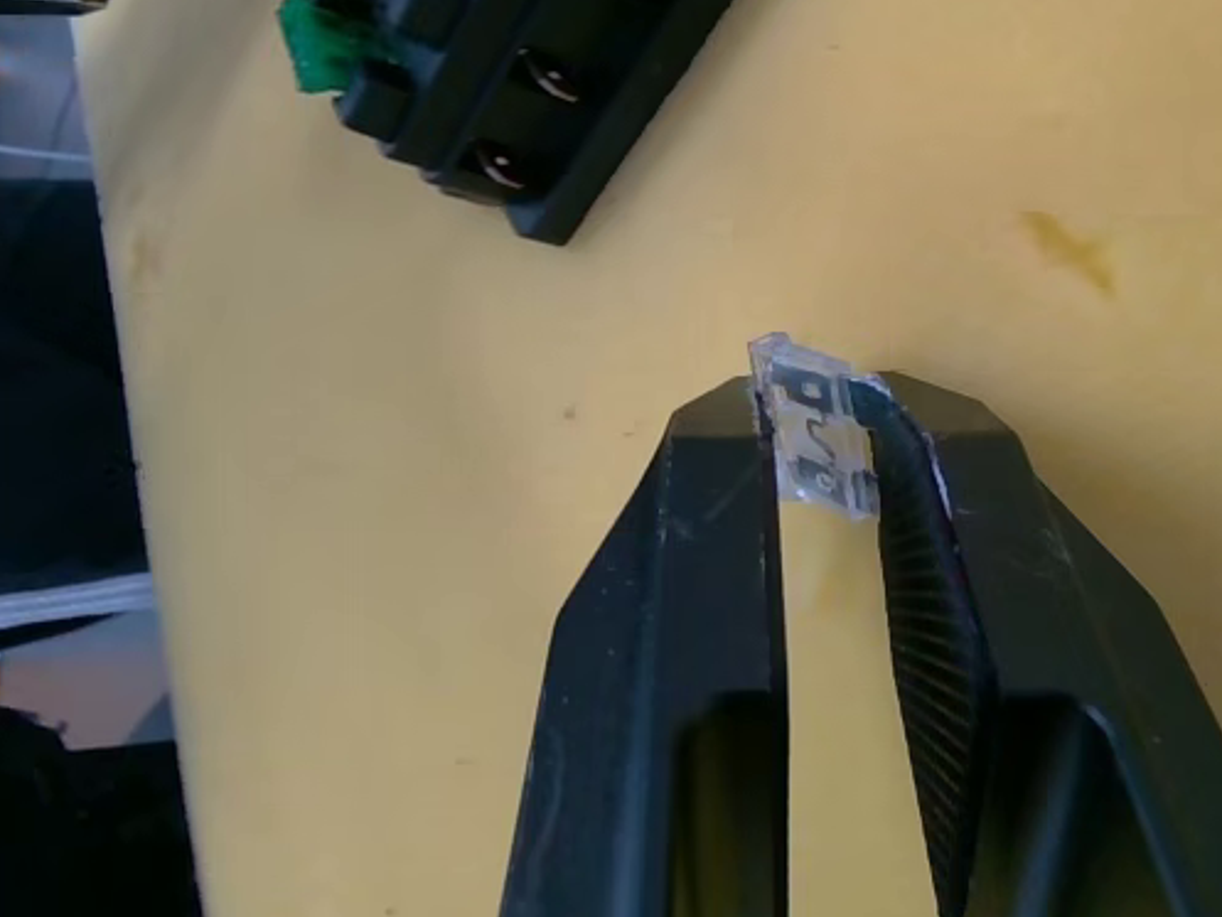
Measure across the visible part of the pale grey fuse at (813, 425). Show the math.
Real size: about 1.7 cm
Endpoints: (803, 348), (824, 504)
Size in the image = sqrt((824 - 803)^2 + (504 - 348)^2) = 157 px
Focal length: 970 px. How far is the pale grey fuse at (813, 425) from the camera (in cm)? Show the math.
Depth = focal length * real size / size in the image = 970 * 1.7 / 157 = 10.5 cm
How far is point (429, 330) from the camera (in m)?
0.167
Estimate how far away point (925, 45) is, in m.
0.106
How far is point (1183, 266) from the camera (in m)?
0.084
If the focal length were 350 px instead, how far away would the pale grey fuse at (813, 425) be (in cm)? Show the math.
Depth = focal length * real size / size in the image = 350 * 1.7 / 157 = 3.8 cm
